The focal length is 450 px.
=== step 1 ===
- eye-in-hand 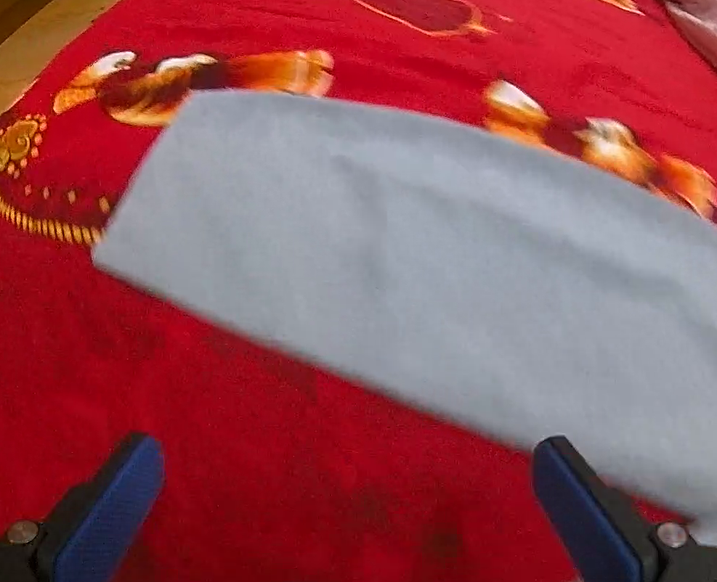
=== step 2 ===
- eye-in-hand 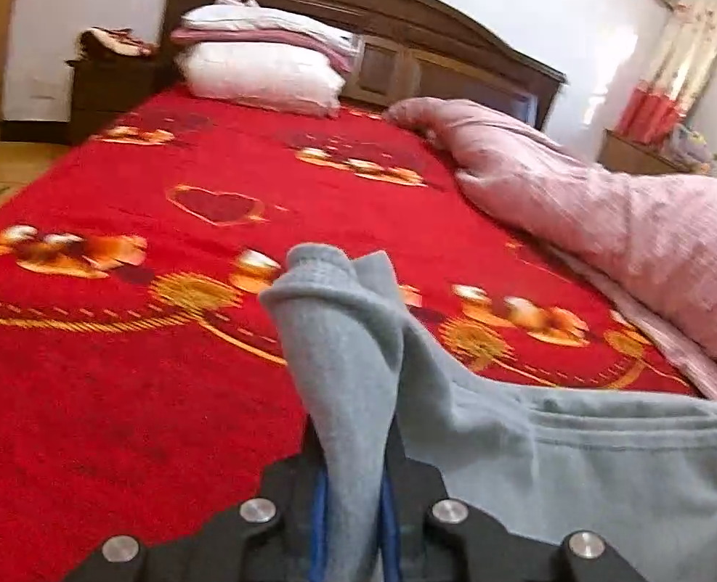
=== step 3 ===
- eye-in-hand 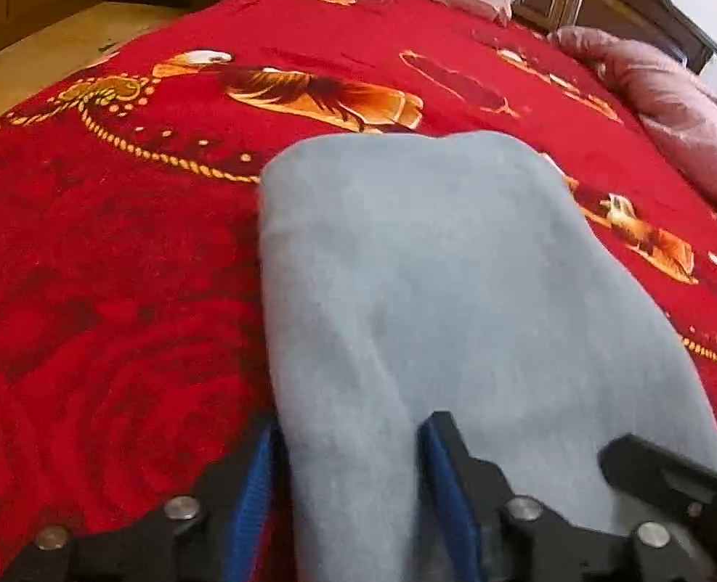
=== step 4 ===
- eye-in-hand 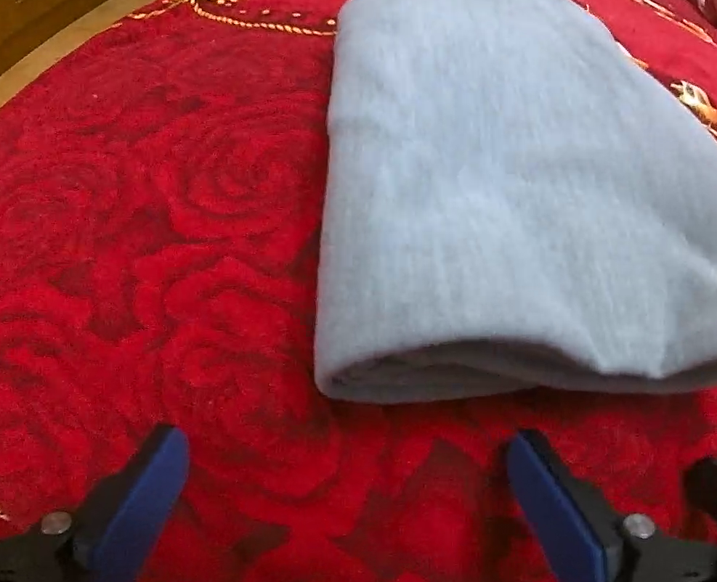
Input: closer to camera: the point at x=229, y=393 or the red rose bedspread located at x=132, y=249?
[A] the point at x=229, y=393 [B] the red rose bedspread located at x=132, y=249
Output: A
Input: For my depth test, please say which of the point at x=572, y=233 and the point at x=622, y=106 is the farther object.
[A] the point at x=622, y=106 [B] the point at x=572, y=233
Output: A
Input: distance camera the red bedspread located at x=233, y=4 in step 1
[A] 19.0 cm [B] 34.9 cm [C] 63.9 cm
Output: B
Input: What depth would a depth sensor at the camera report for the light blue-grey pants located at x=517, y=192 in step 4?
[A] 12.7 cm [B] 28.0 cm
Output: A
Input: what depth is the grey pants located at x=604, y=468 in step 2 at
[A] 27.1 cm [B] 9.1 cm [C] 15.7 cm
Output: C
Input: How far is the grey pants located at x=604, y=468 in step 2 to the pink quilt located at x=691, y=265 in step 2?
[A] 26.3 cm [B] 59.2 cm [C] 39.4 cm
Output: B
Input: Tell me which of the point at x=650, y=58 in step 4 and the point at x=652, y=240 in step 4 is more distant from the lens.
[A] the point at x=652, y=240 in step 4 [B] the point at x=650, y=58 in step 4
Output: B
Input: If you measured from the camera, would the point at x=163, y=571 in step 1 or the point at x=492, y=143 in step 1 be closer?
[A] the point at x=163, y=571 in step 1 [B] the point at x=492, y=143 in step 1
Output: A
